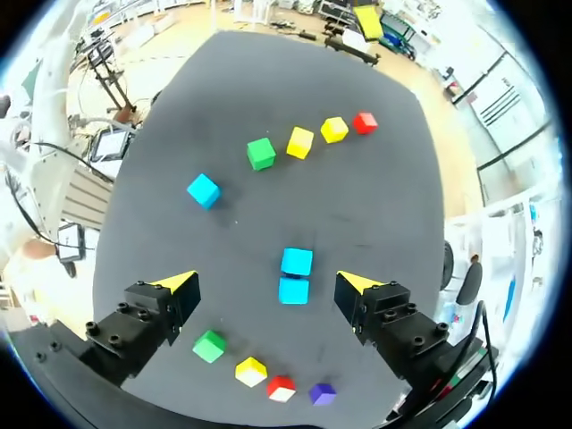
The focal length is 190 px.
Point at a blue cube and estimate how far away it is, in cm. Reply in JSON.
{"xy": [203, 189], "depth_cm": 22.1}
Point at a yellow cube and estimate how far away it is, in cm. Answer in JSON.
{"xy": [334, 129], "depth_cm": 27.3}
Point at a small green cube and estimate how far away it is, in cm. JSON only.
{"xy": [209, 346], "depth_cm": 17.6}
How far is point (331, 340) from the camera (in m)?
0.225
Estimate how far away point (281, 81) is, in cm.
32.3
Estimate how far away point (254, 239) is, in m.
0.247
